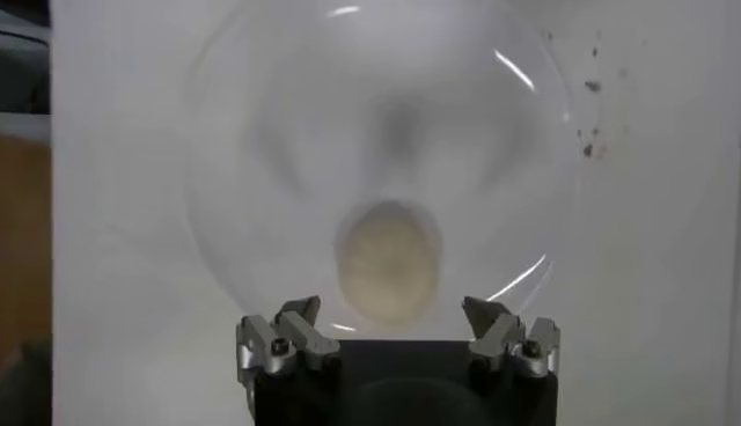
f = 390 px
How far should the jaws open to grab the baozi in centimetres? 9.3 cm
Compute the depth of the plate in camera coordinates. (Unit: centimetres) 30.7 cm
